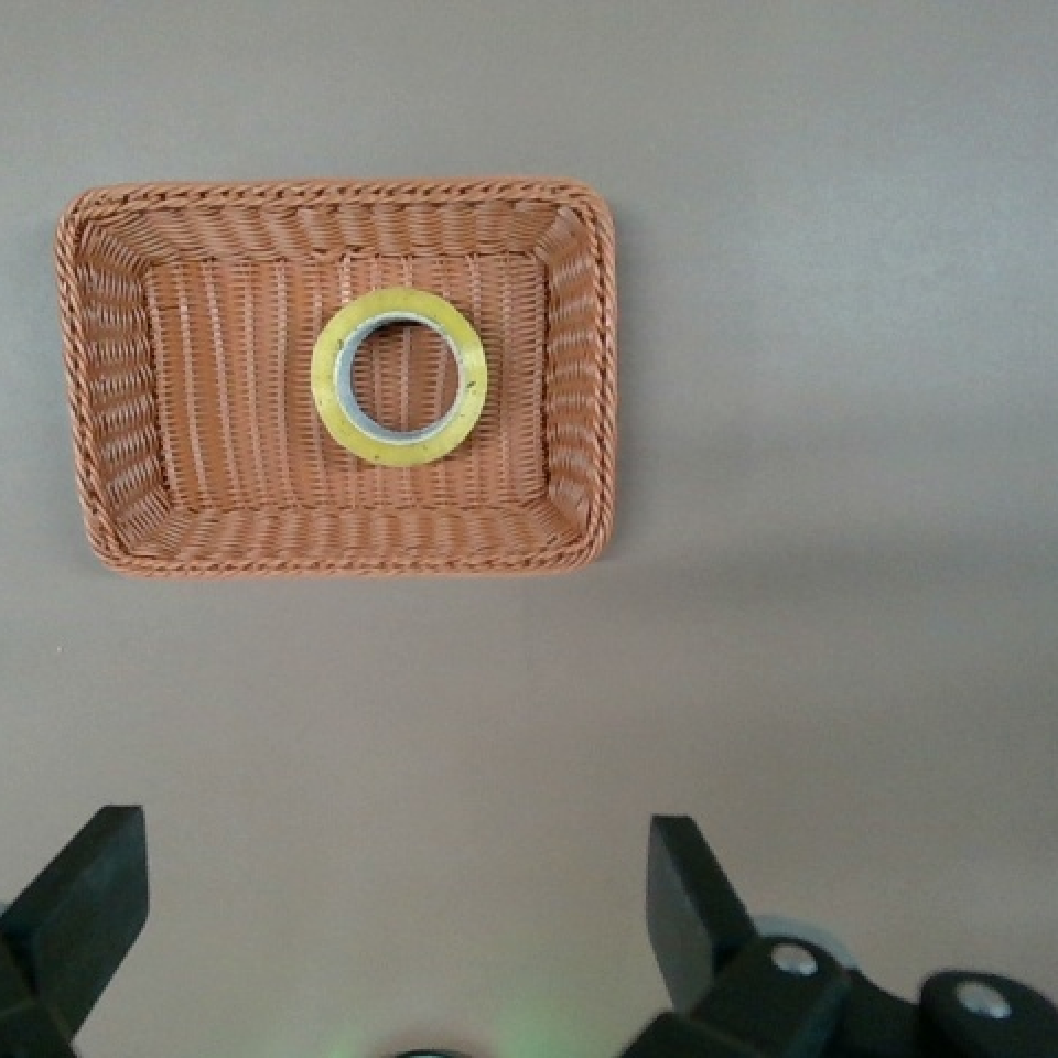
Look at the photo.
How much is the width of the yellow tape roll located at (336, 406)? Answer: approx. 110 mm
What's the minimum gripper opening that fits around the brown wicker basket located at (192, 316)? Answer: approx. 242 mm
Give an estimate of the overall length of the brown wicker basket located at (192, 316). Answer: approx. 345 mm
